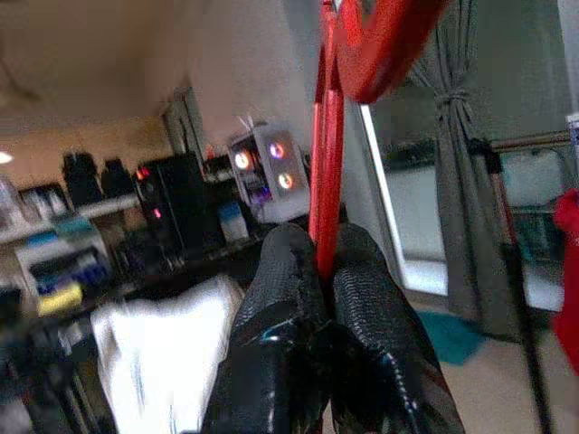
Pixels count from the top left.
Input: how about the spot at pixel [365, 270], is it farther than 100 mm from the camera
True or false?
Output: false
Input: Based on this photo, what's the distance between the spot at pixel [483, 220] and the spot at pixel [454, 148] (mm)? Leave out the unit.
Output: 255
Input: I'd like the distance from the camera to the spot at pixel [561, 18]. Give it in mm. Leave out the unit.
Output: 1024
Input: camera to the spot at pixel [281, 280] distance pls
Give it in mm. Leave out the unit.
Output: 63
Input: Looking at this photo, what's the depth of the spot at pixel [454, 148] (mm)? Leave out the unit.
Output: 1216
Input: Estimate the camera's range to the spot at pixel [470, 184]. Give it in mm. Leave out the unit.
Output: 1152
